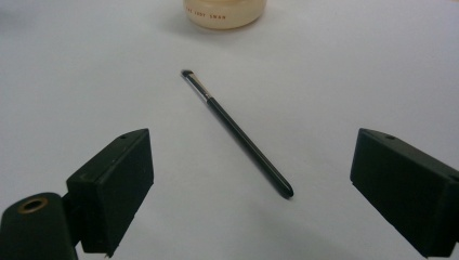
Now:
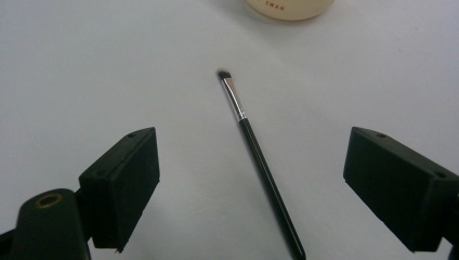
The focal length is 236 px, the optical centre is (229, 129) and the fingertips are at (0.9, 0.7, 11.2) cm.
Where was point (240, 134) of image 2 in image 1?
[210, 112]
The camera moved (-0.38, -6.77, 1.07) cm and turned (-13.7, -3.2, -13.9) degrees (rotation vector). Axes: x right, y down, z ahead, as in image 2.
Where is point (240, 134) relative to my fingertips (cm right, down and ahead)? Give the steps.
Same point in image 1: (210, 112)
Lens distortion: small
With the camera's turn undone = (210, 112) rotated by (13.7, 3.2, 13.9) degrees = (234, 51)
Shift in y = 51 - 134 = -83 px
Pixels from centre = 51 - 129 = -78 px
Depth = (focal length · move down - pixels from centre · move ahead) / shift = (236 · (-6.77) - (-78) · 1.07) / (-83) = (-1597.72 - (-83.46)) / (-83) = -1514.26 / (-83) = 18.2 cm
Right of the camera = (x - centre x) · depth / focal length = (240 - 229) · 18.2 / 236 = 0.8 cm
Down from the camera = (y - centre y) · depth / focal length = (134 - 129) · 18.2 / 236 = 0.4 cm
From the fingertips = (right, down, depth) - fingertips = (0.8, 0.4, 18.2) - (0.9, 0.7, 11.2) = (-0.1, -0.3, 7.0) cm
Between the fingers? no
